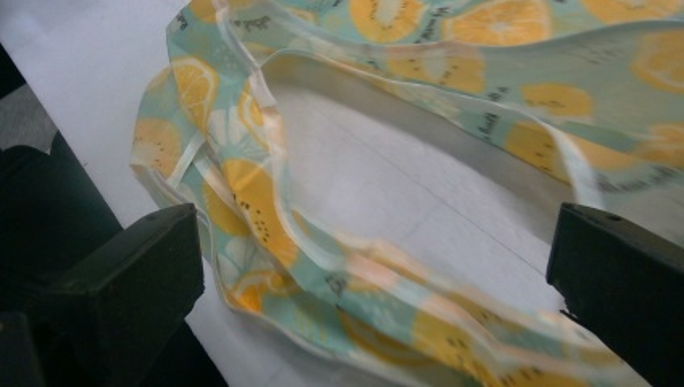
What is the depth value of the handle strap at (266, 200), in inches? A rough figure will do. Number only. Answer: 5
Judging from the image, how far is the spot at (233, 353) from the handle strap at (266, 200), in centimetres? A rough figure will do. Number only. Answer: 6
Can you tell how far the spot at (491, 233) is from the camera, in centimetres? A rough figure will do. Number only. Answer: 14
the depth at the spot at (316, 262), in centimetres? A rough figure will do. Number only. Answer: 13
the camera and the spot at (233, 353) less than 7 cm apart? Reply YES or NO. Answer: NO
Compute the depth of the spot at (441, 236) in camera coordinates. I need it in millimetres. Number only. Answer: 142
